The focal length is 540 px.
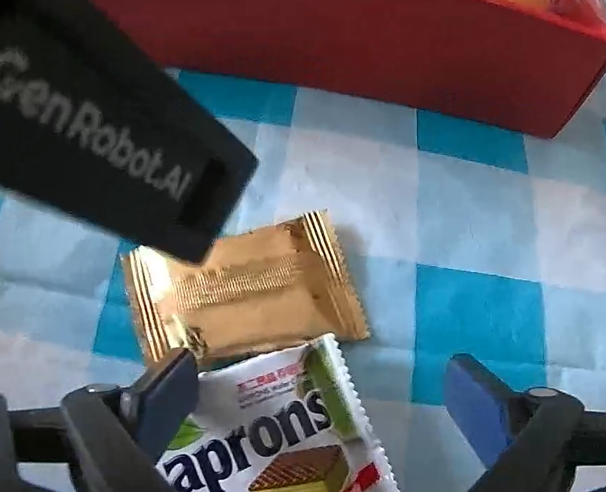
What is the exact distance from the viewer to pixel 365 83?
236 mm

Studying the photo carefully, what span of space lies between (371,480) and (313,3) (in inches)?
6.92

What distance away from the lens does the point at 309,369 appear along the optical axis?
14.4 centimetres

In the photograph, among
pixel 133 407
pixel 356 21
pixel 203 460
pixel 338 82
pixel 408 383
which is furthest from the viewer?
pixel 338 82

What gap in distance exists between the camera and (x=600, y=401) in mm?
189

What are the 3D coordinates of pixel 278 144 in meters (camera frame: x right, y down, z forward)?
(-0.010, -0.043, 0.224)

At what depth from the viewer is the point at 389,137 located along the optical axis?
0.767 feet

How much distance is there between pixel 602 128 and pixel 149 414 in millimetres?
272

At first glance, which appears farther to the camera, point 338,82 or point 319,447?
point 338,82

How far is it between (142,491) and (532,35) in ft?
0.702

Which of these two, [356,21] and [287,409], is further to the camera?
[356,21]

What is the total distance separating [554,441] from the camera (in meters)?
0.075

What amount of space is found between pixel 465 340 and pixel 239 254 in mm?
90

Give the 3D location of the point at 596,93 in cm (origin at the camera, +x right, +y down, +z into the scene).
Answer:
(17.3, -9.1, 27.3)

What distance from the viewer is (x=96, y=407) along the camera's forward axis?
86 millimetres

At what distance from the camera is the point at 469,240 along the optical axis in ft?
0.702

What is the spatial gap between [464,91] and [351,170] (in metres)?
0.067

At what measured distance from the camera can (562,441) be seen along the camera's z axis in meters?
0.075

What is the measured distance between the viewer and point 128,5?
209mm

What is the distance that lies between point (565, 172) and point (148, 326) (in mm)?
204

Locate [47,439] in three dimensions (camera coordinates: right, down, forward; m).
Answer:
(-0.046, 0.035, 0.084)

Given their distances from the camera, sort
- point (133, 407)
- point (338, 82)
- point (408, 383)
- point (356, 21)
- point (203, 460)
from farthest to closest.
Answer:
point (338, 82)
point (356, 21)
point (408, 383)
point (203, 460)
point (133, 407)

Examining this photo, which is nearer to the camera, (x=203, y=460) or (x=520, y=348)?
(x=203, y=460)
